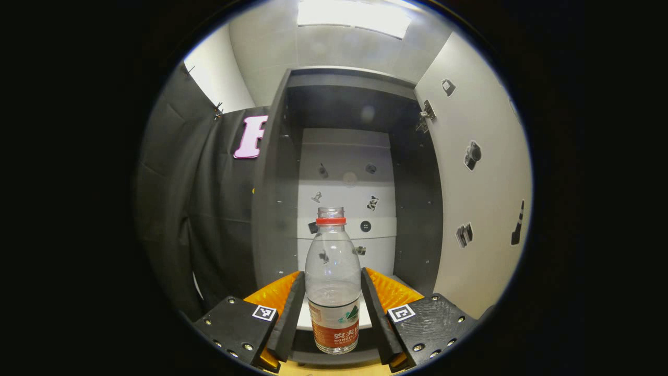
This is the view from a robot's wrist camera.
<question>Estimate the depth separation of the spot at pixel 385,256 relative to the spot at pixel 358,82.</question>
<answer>Around 0.196 m.</answer>
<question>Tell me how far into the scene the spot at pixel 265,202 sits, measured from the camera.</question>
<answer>Around 0.247 m.</answer>
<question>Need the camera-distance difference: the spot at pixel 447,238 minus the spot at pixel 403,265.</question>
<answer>Around -0.174 m.</answer>
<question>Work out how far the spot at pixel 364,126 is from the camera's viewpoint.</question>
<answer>Around 0.549 m.</answer>
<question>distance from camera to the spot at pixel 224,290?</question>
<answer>Around 0.573 m.</answer>
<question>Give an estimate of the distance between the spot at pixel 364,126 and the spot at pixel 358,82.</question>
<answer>Around 0.252 m.</answer>
